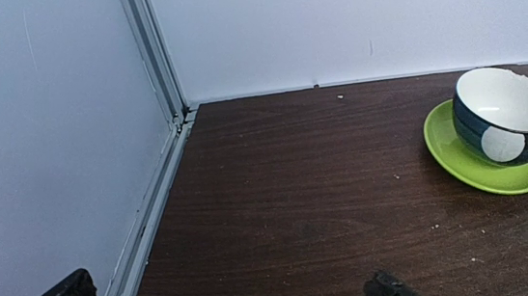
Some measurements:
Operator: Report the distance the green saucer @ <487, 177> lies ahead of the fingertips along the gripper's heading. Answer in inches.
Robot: 5.1in.
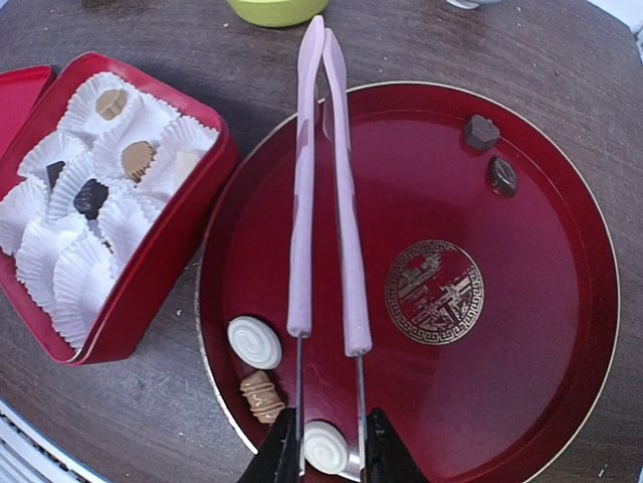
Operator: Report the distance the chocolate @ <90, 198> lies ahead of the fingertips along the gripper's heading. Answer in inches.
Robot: 5.8in.
